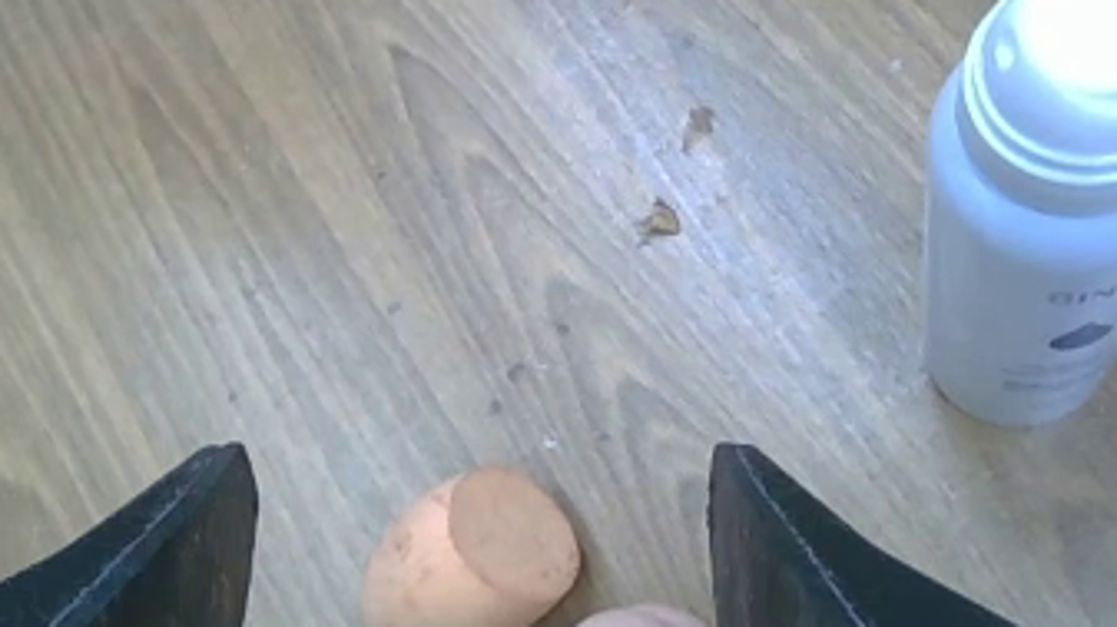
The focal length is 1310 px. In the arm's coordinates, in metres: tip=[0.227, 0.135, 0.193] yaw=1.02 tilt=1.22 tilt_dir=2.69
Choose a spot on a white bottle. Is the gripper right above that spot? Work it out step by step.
White bottle: at (1075, 131)
Going straight down, the gripper lands at: (678, 608)
Error right in the picture ≈ 0.074 m
Error up in the picture ≈ 0.049 m
Picture right, in the arm's axes = (cos(yaw), sin(yaw)) = (cos(1.02), sin(1.02)) = (0.523, 0.852)
Picture up, in the arm's axes = (-sin(yaw), cos(yaw)) = (-0.852, 0.523)
Move = error right × picture right + error up × picture up = 0.074 × (0.523, 0.852) + 0.049 × (-0.852, 0.523) = (-0.003, 0.089) m
Target = tip + move = (0.227, 0.135) + (-0.003, 0.089) = (0.224, 0.224) m
Length of the move = √((-0.003)² + 0.089²) = 0.089 m
Lined up (within 0.02 m)? 0.089 ≥ 0.02, so no
